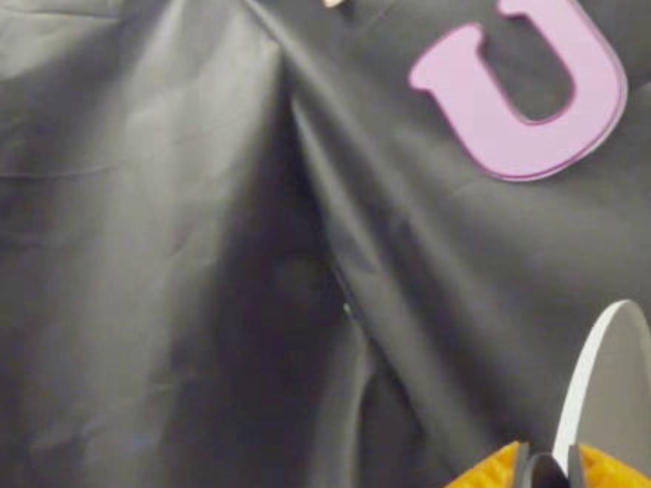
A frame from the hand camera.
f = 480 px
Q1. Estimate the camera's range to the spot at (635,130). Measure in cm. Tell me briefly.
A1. In camera coordinates, the spot at (635,130) has a depth of 50.2 centimeters.

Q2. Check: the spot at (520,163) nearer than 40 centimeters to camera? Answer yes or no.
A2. No.

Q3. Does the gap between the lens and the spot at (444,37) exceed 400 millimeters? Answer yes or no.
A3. Yes.

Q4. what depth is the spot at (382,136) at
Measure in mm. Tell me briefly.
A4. In camera coordinates, the spot at (382,136) has a depth of 829 millimeters.

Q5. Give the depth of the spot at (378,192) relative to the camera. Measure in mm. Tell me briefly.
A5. The depth of the spot at (378,192) is 806 millimeters.

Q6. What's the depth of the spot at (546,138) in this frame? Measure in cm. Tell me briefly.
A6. The camera is separated from the spot at (546,138) by 60.3 centimeters.

